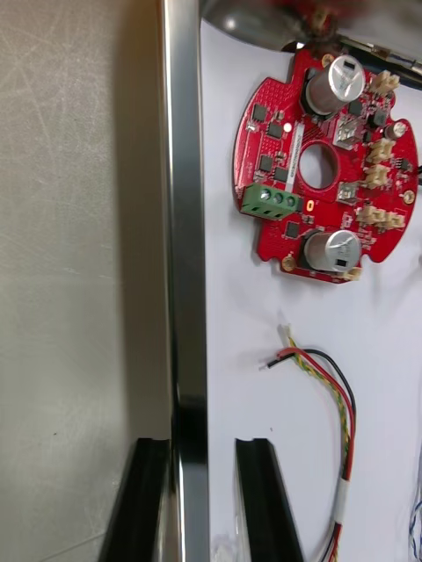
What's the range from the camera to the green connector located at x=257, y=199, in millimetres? About 124 mm.
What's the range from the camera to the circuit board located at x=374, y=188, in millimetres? About 152 mm.
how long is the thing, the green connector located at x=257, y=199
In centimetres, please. Estimated 2.1 cm.
